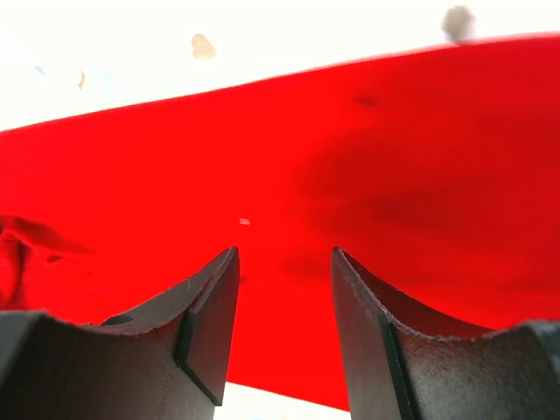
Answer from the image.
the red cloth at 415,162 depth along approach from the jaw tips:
3.0 centimeters.
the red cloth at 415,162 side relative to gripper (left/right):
Right.
